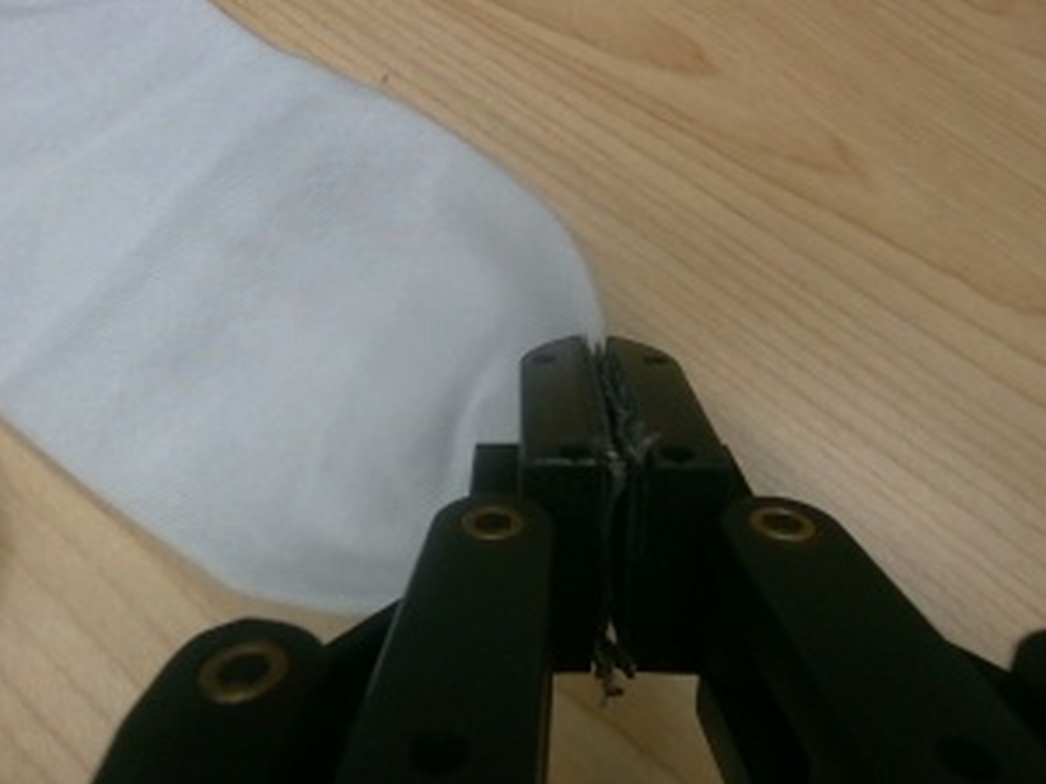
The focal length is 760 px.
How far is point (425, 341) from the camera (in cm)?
11.2
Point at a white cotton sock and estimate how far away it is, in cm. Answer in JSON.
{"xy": [215, 267], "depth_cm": 12.3}
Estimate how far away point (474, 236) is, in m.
0.12
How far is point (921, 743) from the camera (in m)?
0.05
